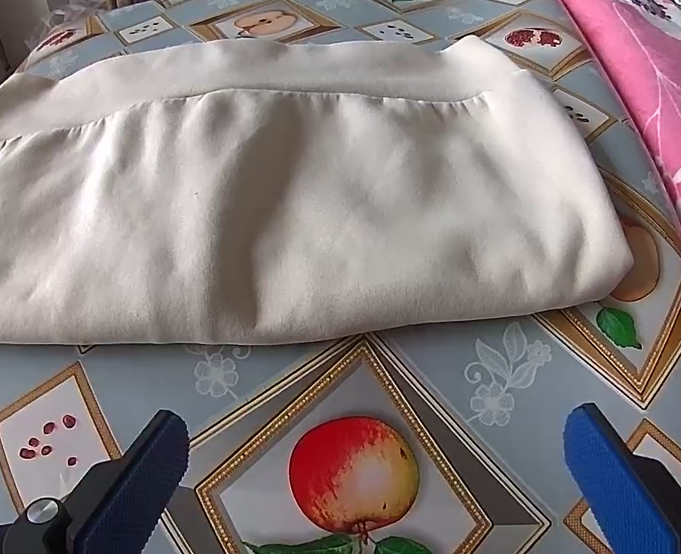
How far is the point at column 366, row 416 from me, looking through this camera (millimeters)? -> 206 mm
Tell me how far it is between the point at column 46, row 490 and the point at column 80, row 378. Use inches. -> 2.4 in
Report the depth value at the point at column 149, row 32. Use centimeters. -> 45.4 cm
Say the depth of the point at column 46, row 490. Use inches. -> 6.8 in
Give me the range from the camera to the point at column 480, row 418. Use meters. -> 0.205 m
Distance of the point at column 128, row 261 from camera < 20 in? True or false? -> true
